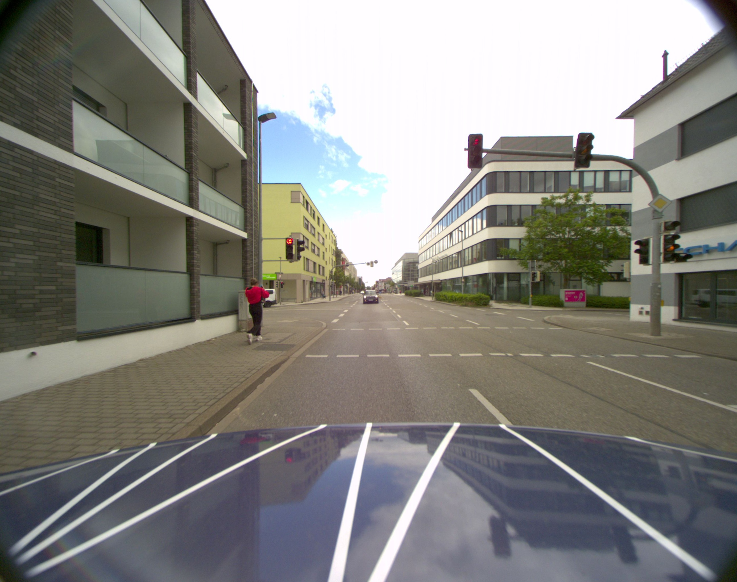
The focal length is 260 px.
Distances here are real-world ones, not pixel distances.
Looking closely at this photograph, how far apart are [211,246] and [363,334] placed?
22.6ft

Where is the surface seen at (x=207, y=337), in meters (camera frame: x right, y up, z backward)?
(-4.57, -1.22, -7.28)

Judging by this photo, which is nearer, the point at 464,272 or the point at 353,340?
the point at 353,340

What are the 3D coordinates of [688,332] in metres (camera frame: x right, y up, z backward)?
(11.39, -1.36, -9.26)

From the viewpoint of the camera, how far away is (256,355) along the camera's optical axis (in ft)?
20.8

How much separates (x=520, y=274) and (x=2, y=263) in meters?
32.7

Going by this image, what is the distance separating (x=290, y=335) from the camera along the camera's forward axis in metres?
8.89

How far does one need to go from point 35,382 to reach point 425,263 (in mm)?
61212

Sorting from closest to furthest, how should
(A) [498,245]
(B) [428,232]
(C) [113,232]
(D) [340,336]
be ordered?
(C) [113,232] < (D) [340,336] < (A) [498,245] < (B) [428,232]

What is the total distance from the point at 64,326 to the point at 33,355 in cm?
49

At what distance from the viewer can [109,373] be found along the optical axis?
4.57 metres

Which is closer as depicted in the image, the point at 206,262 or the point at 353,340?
the point at 353,340

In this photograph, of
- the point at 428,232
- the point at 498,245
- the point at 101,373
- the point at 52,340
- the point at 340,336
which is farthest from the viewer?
the point at 428,232

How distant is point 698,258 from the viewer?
894 centimetres

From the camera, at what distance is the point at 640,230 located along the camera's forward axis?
1095cm

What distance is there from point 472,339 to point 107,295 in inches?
372

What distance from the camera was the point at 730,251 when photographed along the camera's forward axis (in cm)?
814

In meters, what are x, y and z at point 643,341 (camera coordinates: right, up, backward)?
(9.03, -1.56, -8.55)

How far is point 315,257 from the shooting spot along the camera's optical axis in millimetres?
43701

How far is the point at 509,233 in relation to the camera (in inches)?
1108

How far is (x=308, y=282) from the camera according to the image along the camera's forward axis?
39.4 m

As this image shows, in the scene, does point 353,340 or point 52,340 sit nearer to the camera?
point 52,340

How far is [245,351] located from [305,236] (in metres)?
32.4
